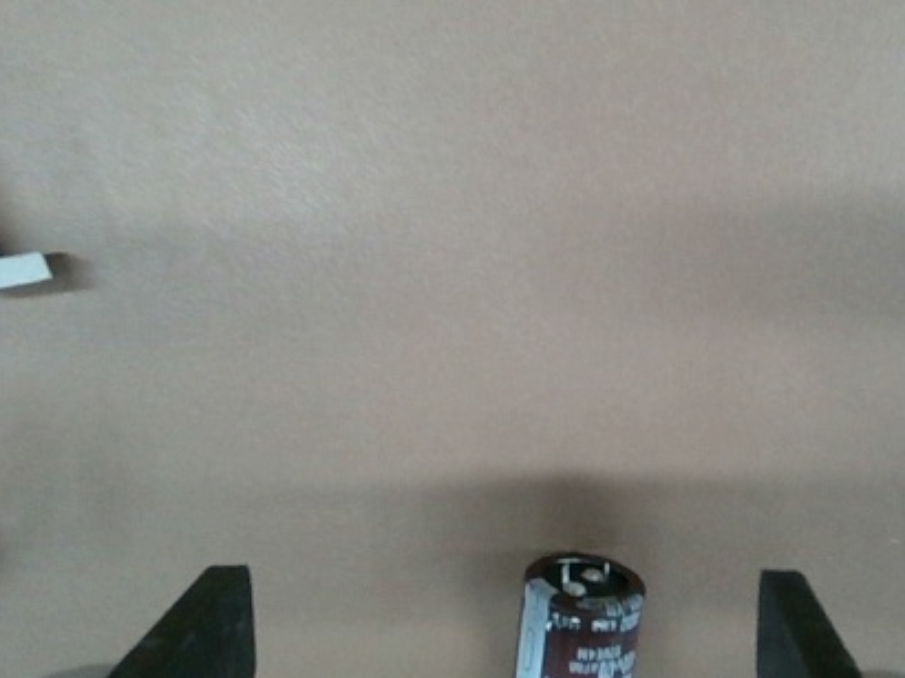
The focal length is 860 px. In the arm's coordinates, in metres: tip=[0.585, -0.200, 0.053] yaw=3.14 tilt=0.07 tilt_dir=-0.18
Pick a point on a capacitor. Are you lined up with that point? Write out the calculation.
Capacitor: pixel (583, 601)
Spot straight below the gripper: (535, 508)
Gap right in the picture ≈ 0.013 m
Gap up in the picture ≈ -0.015 m
Picture right, in the arm's axes = (cos(yaw), sin(yaw)) = (cos(3.14), sin(3.14)) = (-1.000, 0.002)
Picture up, in the arm's axes = (-sin(yaw), cos(yaw)) = (-0.002, -1.000)
Move = gap right * picture right + gap up * picture up = 0.013 * (-1.000, 0.002) + (-0.015) * (-0.002, -1.000) = (-0.013, 0.015) m
Target = tip + move = (0.585, -0.200) + (-0.013, 0.015) = (0.572, -0.185) m
Distance to move = sqrt((-0.013)^2 + 0.015^2) = 0.01985 m
Lined up (within 0.02 m)? 0.01985 < 0.02, so yes
